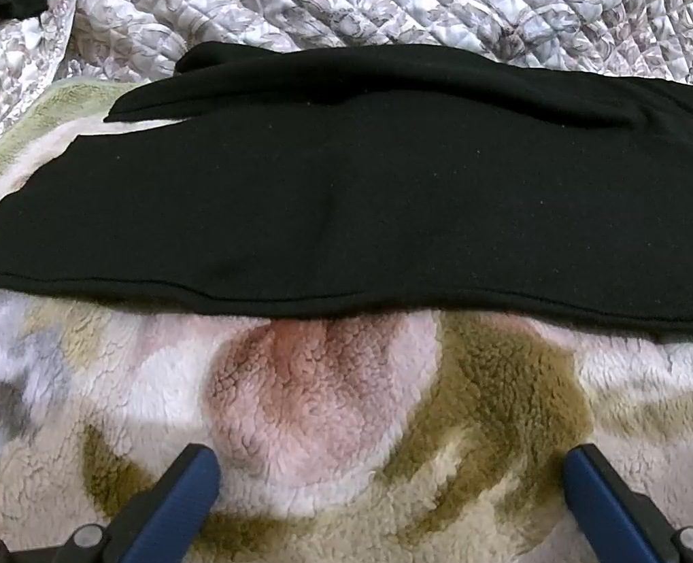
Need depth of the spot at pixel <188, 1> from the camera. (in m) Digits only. 0.329
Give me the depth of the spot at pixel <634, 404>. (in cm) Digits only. 10.8
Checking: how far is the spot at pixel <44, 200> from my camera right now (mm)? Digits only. 201
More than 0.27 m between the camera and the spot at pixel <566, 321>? No
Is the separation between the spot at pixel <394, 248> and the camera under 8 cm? No
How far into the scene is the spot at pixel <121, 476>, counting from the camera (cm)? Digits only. 10.3
